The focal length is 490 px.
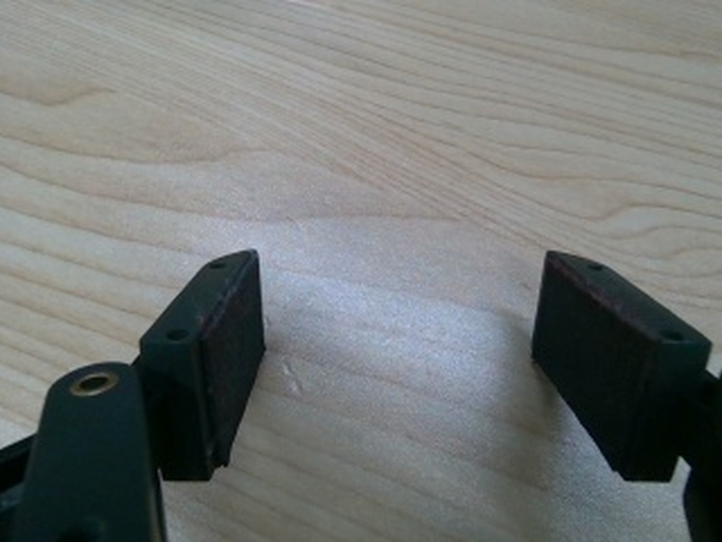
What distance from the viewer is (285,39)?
0.522 feet

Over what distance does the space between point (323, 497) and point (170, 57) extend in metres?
0.137

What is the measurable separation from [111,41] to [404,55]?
95 mm

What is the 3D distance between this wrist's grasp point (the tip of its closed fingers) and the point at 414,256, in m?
0.014

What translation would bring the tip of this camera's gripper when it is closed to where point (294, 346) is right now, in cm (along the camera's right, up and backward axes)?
(-2.4, -1.0, 0.3)

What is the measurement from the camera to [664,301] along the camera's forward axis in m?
0.116

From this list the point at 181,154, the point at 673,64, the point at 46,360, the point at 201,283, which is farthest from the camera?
the point at 673,64

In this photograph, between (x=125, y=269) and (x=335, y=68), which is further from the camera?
(x=335, y=68)

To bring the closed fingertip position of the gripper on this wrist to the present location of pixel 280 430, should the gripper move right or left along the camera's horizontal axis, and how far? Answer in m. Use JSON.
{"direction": "left", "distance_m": 0.025}

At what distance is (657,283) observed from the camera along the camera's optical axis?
119 mm

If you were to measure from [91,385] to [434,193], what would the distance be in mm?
94

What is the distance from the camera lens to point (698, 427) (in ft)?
0.210

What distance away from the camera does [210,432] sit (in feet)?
0.224

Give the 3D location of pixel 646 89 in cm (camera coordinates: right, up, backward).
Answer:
(8.8, 5.6, -15.0)

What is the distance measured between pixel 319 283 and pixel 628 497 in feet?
0.256

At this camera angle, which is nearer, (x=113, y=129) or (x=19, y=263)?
(x=19, y=263)

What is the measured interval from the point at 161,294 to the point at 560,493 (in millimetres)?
96

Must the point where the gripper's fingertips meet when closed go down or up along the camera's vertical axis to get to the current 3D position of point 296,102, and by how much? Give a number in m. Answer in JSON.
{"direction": "up", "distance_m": 0.056}

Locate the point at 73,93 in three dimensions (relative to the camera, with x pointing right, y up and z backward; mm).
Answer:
(-87, 53, -146)

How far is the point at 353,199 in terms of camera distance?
12.9 centimetres

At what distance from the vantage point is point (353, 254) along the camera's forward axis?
121 mm

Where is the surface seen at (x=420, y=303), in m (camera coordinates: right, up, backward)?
(0.014, -0.008, -0.115)

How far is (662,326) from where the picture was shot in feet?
0.221

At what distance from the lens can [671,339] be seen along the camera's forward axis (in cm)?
6.5

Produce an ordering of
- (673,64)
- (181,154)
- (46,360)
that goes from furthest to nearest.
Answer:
(673,64) → (181,154) → (46,360)

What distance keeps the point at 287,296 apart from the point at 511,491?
0.063m

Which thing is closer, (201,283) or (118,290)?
(201,283)
